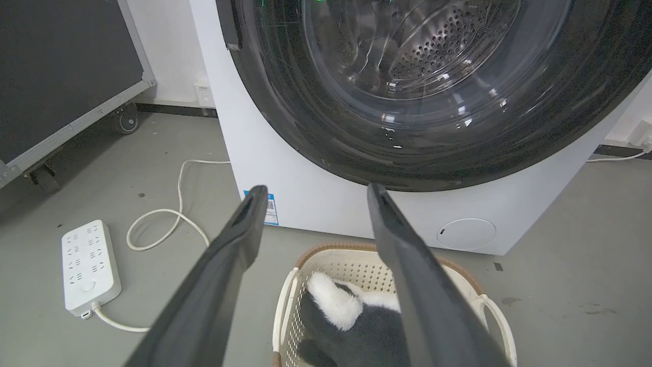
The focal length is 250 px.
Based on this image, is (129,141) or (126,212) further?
(129,141)

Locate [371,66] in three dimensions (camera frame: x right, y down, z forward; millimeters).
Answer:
(71, -168, 372)

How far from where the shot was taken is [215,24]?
324 millimetres

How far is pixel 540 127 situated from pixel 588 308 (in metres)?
0.47

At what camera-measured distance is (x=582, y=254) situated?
1.908 ft

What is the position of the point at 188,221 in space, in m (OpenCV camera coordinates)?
(-0.352, 0.114, 0.645)

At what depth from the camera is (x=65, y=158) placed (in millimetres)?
880

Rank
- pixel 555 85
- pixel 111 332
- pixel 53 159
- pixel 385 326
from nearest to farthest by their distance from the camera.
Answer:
pixel 555 85 < pixel 385 326 < pixel 111 332 < pixel 53 159

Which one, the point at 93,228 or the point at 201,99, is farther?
the point at 201,99

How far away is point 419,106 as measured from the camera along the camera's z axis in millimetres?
391

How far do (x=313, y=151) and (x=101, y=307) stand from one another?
1.772ft

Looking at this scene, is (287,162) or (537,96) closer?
(537,96)

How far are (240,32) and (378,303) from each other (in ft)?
1.39

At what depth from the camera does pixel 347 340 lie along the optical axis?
357mm

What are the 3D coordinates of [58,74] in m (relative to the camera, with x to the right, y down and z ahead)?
(-0.759, -0.296, 0.668)

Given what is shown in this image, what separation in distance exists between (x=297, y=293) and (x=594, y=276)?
0.69 meters

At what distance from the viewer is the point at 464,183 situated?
14.67 inches

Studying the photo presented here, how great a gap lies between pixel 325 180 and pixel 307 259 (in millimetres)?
150

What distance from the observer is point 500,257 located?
580 mm

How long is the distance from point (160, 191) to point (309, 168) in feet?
1.78

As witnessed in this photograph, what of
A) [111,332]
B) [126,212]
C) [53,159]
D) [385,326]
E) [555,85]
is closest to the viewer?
[555,85]

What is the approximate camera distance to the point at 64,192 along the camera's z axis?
0.74 meters

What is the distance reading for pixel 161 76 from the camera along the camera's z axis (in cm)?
100.4
